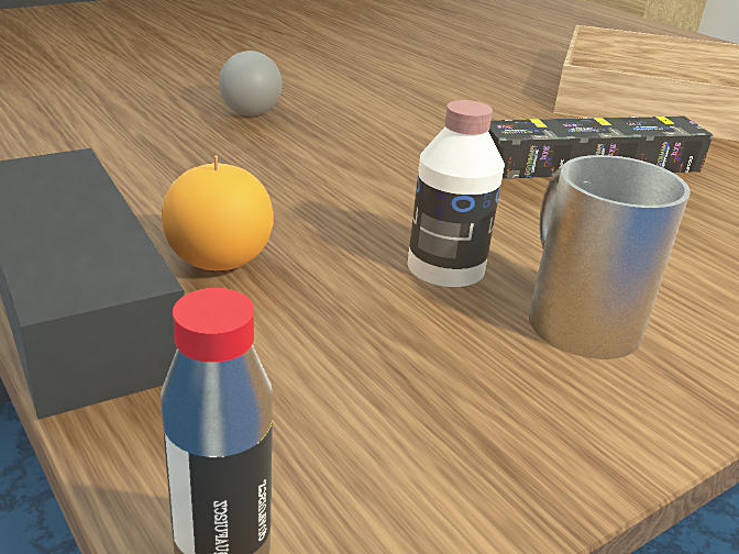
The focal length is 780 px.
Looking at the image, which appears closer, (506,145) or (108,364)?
(108,364)

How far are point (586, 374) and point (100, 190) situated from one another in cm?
33.6

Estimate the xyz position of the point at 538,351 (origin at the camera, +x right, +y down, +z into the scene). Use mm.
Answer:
(107, 47, 504)

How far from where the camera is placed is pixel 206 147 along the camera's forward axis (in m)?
0.744

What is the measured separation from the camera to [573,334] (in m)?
0.497

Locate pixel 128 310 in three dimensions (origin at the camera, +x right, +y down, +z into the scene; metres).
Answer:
(-0.129, 0.018, 0.408)

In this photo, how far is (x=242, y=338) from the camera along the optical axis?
0.281 metres

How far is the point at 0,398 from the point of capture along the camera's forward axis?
4.748ft

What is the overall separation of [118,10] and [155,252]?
863 millimetres

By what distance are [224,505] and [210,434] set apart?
3.9cm

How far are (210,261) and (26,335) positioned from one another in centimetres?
16.1

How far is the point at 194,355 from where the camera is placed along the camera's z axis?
279mm

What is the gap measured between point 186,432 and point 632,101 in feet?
2.361

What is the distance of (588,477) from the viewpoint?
41.2 centimetres

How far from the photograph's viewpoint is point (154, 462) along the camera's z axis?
0.394 meters

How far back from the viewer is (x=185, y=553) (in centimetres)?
33.1

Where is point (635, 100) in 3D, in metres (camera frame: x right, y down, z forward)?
(0.288, -0.192, 0.863)

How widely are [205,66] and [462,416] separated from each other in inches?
26.43

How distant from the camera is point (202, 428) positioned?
288 millimetres
